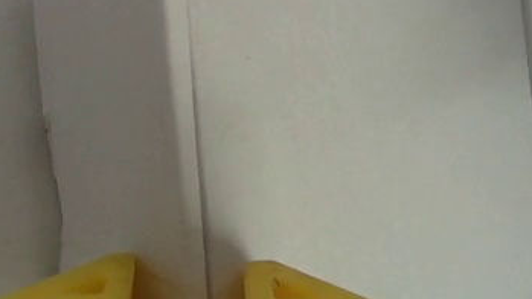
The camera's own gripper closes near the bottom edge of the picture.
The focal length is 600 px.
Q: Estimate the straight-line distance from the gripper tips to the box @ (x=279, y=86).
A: 3.5 centimeters
